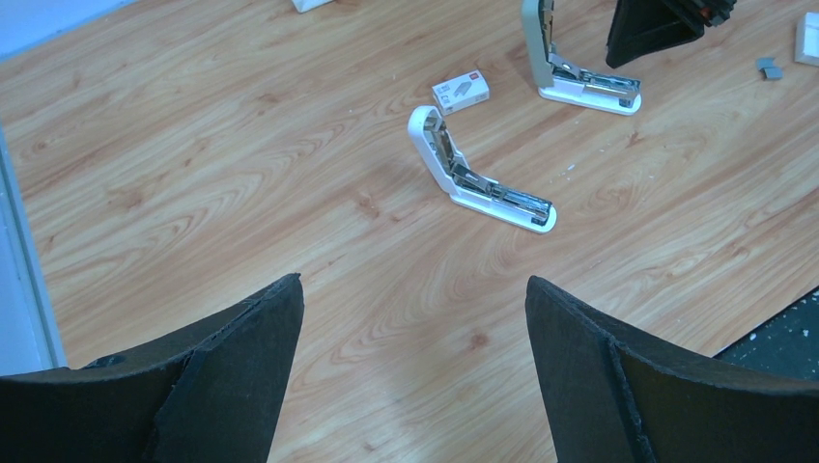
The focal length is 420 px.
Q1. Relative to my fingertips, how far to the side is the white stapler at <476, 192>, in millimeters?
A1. 56 millimeters right

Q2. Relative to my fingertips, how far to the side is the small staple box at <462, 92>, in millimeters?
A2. 48 millimeters right

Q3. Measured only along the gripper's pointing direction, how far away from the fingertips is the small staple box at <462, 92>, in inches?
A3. 12.4 inches

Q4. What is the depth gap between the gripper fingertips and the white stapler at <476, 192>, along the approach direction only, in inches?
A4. 7.8 inches

